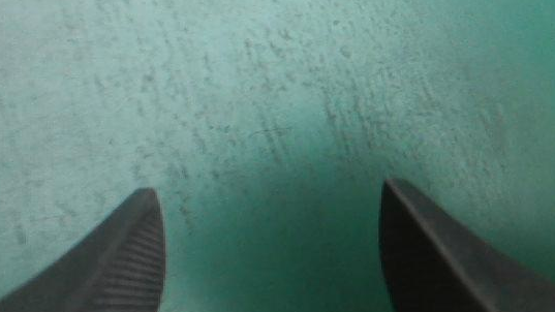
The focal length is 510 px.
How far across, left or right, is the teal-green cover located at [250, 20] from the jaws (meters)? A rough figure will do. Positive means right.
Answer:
-0.01
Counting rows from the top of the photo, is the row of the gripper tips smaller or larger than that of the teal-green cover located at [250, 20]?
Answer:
larger
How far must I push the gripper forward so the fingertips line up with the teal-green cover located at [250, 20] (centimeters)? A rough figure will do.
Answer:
24
